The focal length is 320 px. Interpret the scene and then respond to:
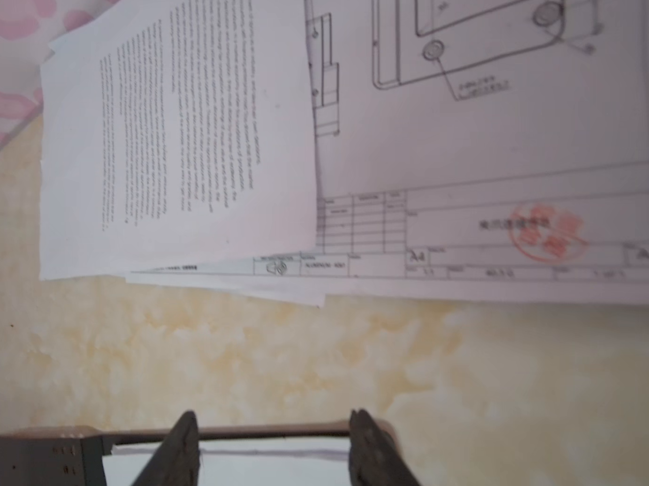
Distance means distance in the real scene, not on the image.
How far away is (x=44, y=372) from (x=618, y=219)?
0.420m

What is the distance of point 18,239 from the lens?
0.300 metres

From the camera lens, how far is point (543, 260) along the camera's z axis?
137 millimetres

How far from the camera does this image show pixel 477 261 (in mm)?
144

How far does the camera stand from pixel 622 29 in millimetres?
133

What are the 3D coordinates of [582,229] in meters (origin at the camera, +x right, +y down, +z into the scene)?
(0.093, -0.004, 0.134)

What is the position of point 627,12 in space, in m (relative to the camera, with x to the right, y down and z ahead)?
(0.105, -0.077, 0.133)

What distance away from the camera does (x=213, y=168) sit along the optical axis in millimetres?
198

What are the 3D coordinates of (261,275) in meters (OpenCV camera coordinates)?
(-0.038, 0.018, 0.181)

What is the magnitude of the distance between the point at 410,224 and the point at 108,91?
10.50 inches

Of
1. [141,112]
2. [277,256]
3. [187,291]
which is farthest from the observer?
[141,112]

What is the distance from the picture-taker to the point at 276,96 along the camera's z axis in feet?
0.603

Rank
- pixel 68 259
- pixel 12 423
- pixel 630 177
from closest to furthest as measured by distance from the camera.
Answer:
pixel 630 177, pixel 68 259, pixel 12 423

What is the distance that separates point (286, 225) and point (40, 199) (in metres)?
0.290

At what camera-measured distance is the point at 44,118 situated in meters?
0.285

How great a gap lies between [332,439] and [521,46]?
18.2cm

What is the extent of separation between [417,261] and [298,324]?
6.8cm

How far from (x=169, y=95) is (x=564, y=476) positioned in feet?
0.932

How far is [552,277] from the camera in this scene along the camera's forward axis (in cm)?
13.6

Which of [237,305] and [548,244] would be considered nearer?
[548,244]

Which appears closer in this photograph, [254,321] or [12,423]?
[254,321]

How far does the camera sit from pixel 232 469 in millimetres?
176

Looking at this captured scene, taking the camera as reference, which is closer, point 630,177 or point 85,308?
point 630,177
